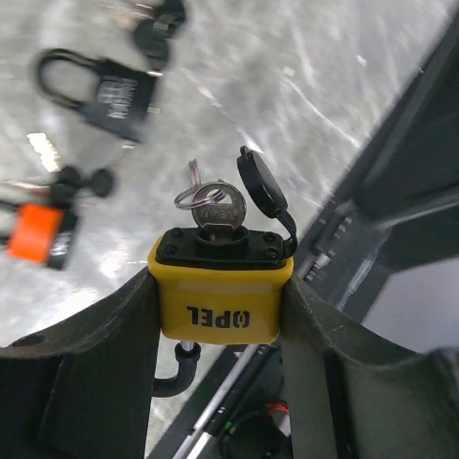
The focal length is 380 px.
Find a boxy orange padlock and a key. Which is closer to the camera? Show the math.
Boxy orange padlock: at (42, 236), depth ≈ 27.9 cm
Key: at (220, 219), depth ≈ 12.8 cm
Comparison: 12.8 < 27.9
Closer: key
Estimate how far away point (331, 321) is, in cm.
9.2
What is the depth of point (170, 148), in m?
0.340
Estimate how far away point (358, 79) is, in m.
0.435
